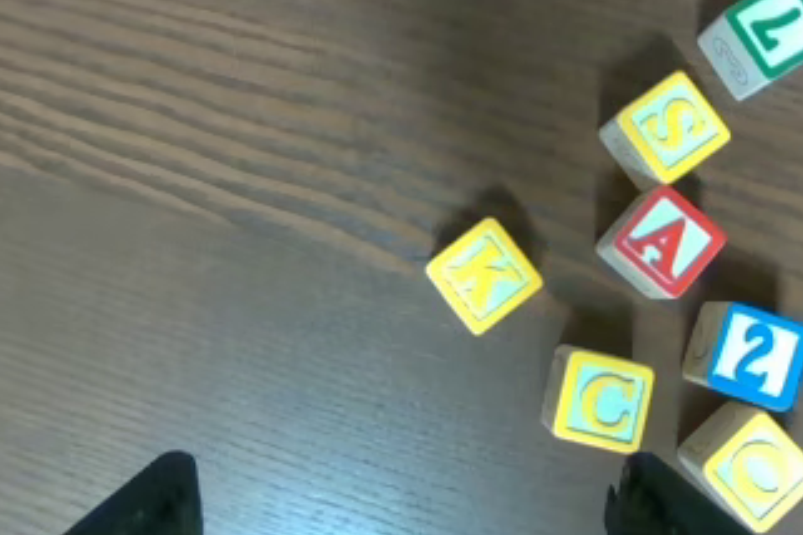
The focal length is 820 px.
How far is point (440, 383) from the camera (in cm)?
30.7
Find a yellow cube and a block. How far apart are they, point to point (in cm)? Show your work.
Yellow cube: at (746, 460), depth ≈ 27.1 cm
Block: at (769, 33), depth ≈ 28.6 cm
Difference across the image ≈ 14.6 cm
Depth difference = 28.6 - 27.1 = 1.5 cm
Distance = √(difference across the image² + depth difference²) = √(14.6² + 1.5²) = 14.7 cm
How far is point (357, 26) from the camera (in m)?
0.322
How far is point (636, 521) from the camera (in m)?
0.082
